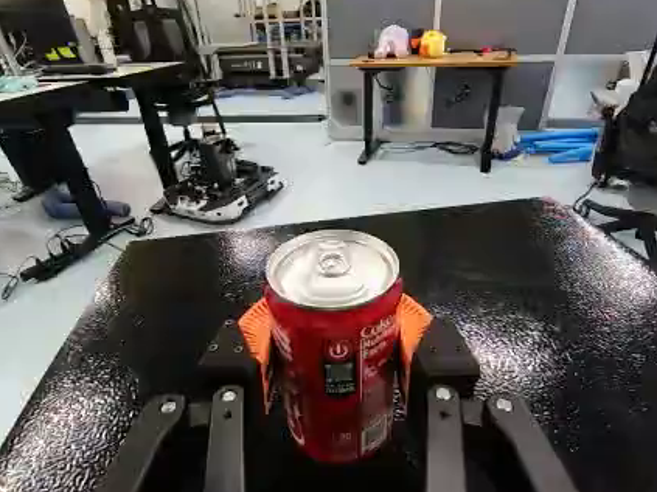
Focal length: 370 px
Input: How far does the spot at pixel [92, 365] lie from the point of view of this shot?
Output: 0.24 meters
Input: How far does the spot at pixel [539, 3] lie from the point of view of this shot?
Output: 2.40 meters
Input: How far does the spot at pixel [188, 211] lie from the point of view of this shot?
Output: 2.07 meters
Input: How far does the spot at pixel [446, 98] lie from the point of view of this shot?
Output: 2.85 meters
Input: How far does the spot at pixel [378, 228] lie from the point of view of this shot?
Output: 0.38 meters
Input: How far does the spot at pixel [3, 242] lie from the point of view of this shot?
Output: 2.09 meters
Input: What is the distance between the camera and the spot at pixel [148, 200]?
Output: 2.45 meters
Input: The spot at pixel [148, 200] to the spot at pixel [539, 3], how far?
Output: 2.89 meters
